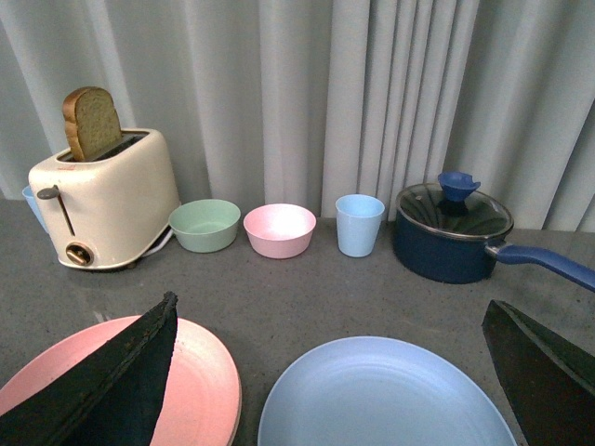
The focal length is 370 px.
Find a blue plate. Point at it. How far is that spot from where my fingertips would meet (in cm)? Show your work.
Where the fingertips would meet: at (326, 310), depth: about 10.0 cm
Blue plate: at (386, 400), depth: about 37.6 cm
Forward = object depth - fingertip depth = 37.6 - 10.0 = 27.6 cm
Right of the fingertips: about 8.3 cm
Down from the fingertips: about 15.5 cm
Straight-line distance = sqrt(forward^2 + right^2 + down^2) = sqrt(27.6^2 + 8.3^2 + 15.5^2) = 32.7 cm
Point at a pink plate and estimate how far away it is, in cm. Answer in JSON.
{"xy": [199, 372], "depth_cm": 39.4}
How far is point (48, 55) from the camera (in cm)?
61.0
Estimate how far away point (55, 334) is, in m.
0.454
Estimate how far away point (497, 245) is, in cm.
50.5
